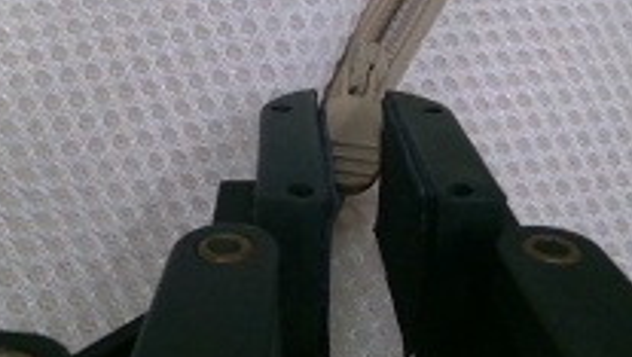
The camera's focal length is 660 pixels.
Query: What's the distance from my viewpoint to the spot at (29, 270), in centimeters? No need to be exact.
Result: 11 centimeters
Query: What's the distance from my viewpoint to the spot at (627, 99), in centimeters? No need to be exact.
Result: 13 centimeters
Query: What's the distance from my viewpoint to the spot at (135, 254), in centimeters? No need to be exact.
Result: 11 centimeters
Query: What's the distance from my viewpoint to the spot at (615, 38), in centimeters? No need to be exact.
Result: 14 centimeters
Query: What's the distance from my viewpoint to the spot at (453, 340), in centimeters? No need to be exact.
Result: 8 centimeters
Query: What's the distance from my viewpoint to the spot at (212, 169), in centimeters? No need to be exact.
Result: 11 centimeters
